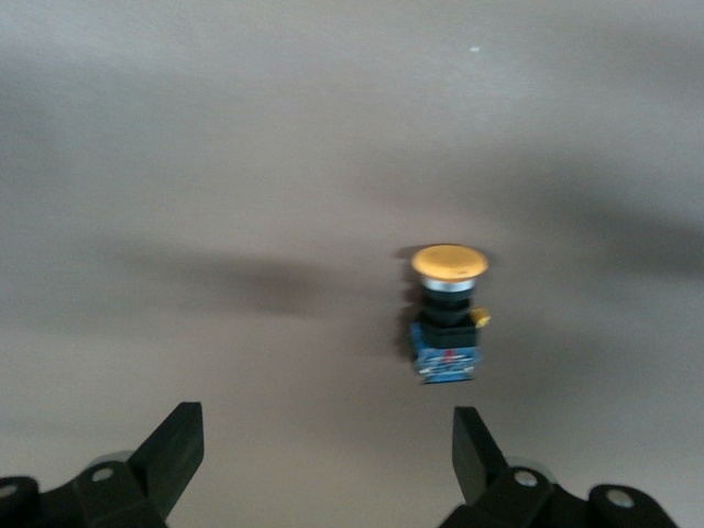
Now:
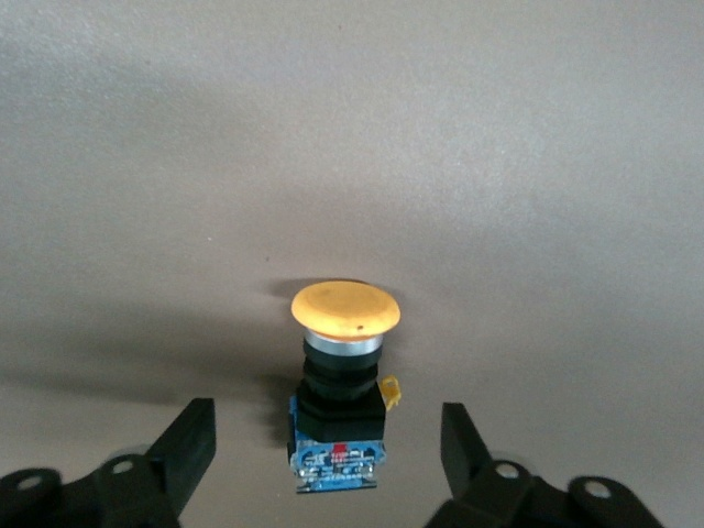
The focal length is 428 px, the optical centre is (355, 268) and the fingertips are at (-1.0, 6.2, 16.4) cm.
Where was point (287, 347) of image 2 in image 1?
[411, 287]
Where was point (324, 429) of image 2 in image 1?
[438, 340]
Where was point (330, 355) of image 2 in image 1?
[440, 292]
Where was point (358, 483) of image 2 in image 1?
[462, 376]
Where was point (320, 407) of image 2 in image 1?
[435, 326]
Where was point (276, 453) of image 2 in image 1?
[402, 362]
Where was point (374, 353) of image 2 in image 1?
[470, 290]
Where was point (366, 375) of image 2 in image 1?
[465, 304]
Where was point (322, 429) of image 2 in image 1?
[437, 340]
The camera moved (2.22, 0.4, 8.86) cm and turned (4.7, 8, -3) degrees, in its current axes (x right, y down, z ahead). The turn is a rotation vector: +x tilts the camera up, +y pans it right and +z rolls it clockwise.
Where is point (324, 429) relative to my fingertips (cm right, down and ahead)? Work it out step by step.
In image 1: (438, 340)
Lens distortion: small
Corrected for the turn = (438, 340) rotated by (-4.7, -8, 3) degrees = (373, 378)
Parallax in y = 378 - 429 = -51 px
Pixels from centre = 378 - 268 = 110 px
Depth = (focal length * move down - pixels from centre * move ahead) / parallax = (428 * 0.4 - 110 * 8.86) / (-51) = (171.2 - 974.6) / (-51) = -803.4 / (-51) = 15.8 cm
Right of the camera = (x - centre x) * depth / focal length = (324 - 355) * 15.8 / 428 = -1.1 cm
Down from the camera = (y - centre y) * depth / focal length = (429 - 268) * 15.8 / 428 = 5.9 cm
From the fingertips = (right, down, depth) - fingertips = (-1.1, 5.9, 15.8) - (-1.0, 6.2, 16.4) = (-0.1, -0.3, -0.6) cm
Between the fingers? yes
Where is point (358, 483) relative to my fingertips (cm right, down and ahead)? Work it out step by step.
In image 1: (462, 376)
Lens distortion: small
Corrected for the turn = (462, 376) rotated by (-4.7, -8, 3) degrees = (395, 415)
Parallax in y = 415 - 483 = -68 px
Pixels from centre = 415 - 268 = 147 px
Depth = (focal length * move down - pixels from centre * move ahead) / parallax = (428 * 0.4 - 147 * 8.86) / (-68) = (171.2 - 1302.42) / (-68) = -1131.22 / (-68) = 16.6 cm
Right of the camera = (x - centre x) * depth / focal length = (358 - 355) * 16.6 / 428 = 0.1 cm
Down from the camera = (y - centre y) * depth / focal length = (483 - 268) * 16.6 / 428 = 8.3 cm
From the fingertips = (right, down, depth) - fingertips = (0.1, 8.3, 16.6) - (-1.0, 6.2, 16.4) = (1.1, 2.1, 0.2) cm
Between the fingers? no
